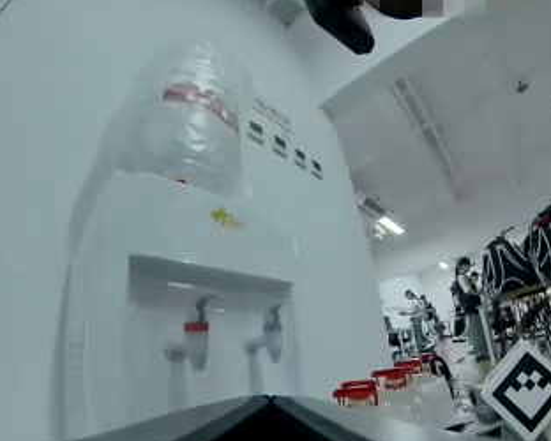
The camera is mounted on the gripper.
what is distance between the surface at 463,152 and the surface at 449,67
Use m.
2.09
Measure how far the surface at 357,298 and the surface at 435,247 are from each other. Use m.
5.87
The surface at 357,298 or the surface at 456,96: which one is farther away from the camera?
surface at 456,96
